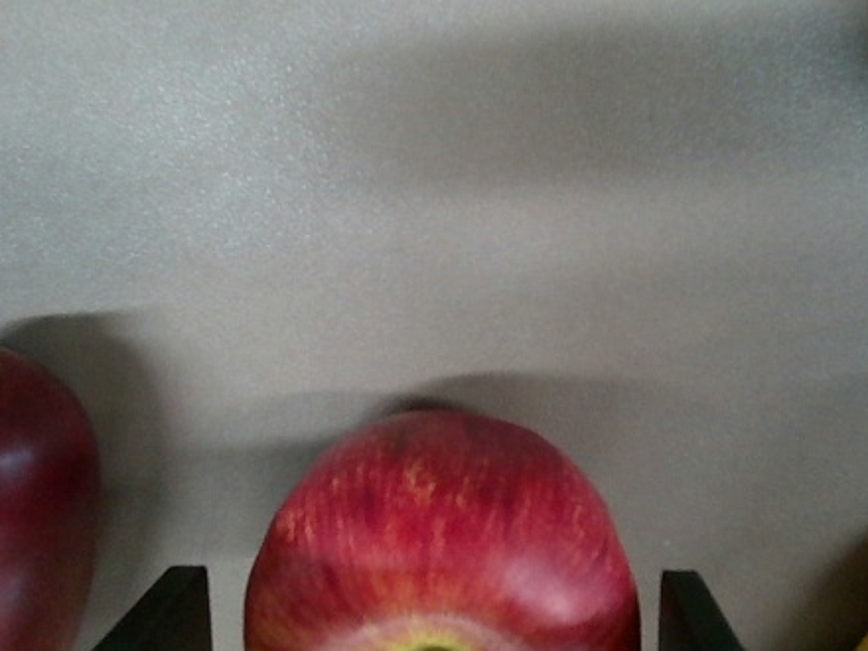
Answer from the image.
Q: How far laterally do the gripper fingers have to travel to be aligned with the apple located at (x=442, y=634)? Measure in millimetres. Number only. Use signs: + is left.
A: -4
